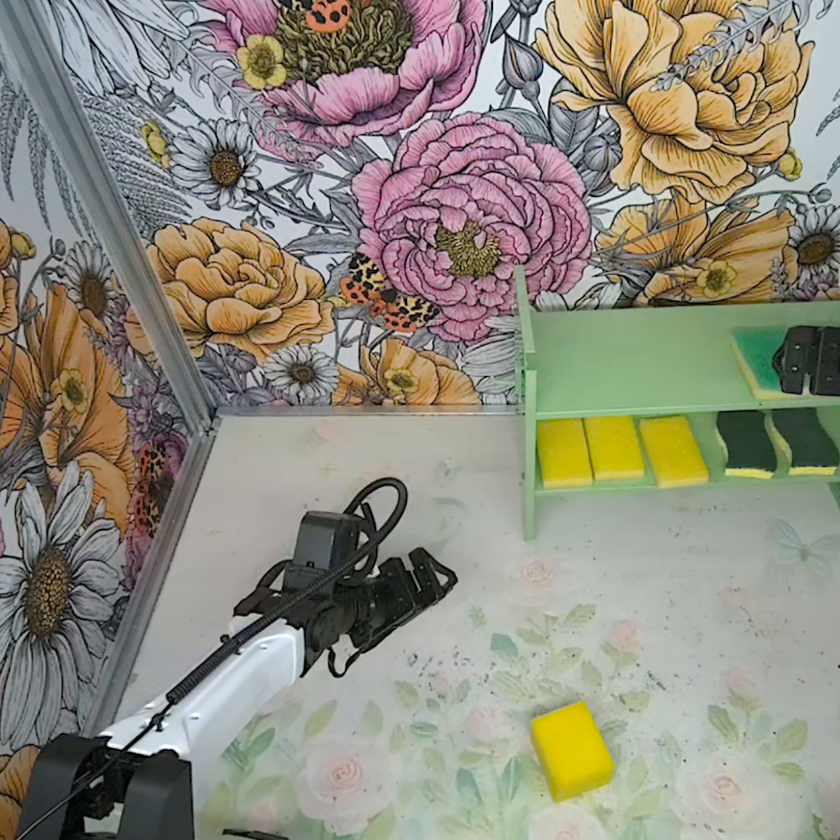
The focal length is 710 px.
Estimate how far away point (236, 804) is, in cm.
82.5
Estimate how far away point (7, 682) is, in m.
0.80
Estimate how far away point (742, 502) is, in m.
1.12
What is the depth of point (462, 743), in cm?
87.4
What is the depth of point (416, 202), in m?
1.00
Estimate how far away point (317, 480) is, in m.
1.16
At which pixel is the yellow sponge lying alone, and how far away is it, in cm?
(576, 758), 82.3 cm
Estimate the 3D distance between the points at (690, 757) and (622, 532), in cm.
33.7
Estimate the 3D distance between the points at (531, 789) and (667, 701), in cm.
20.6
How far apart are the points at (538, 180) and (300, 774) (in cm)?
82.4
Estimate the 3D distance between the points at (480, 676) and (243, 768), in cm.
30.4
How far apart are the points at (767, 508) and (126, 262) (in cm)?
102.6
